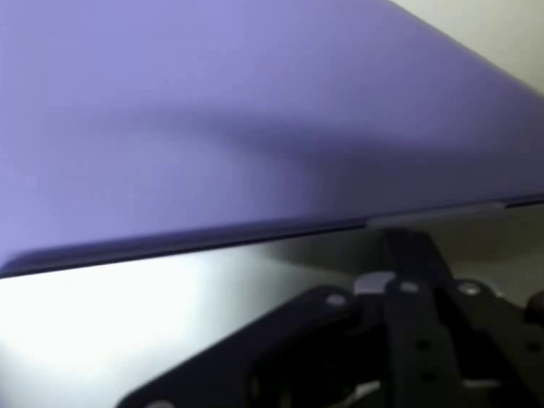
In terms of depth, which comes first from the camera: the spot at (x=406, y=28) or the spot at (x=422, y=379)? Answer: the spot at (x=422, y=379)
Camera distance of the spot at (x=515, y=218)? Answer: around 17.8 cm
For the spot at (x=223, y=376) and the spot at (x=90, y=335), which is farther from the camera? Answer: the spot at (x=90, y=335)
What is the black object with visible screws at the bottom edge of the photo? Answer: A robotic gripper
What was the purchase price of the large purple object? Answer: The price cannot be determined from the photo.
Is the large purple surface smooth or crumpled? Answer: The purple surface is smooth.
